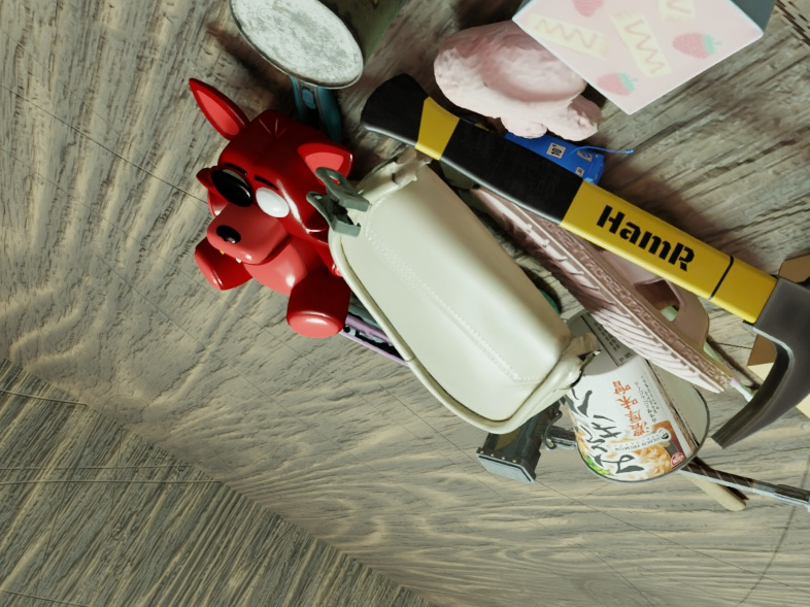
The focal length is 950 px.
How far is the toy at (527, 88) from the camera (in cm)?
59.0
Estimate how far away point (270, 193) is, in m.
0.717
